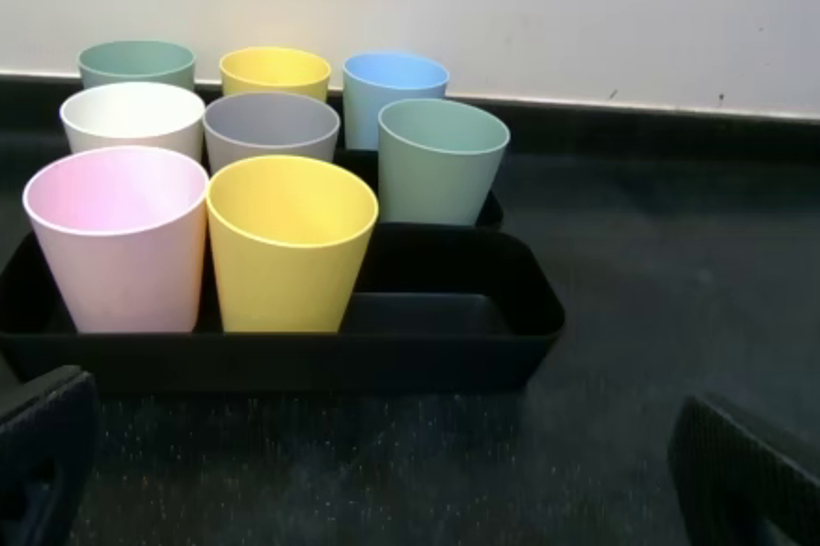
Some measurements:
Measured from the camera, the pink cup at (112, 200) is 291 mm away.
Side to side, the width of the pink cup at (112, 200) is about 66 mm.
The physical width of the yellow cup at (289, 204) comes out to 66 mm.
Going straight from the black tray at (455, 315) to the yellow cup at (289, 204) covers 118 mm.
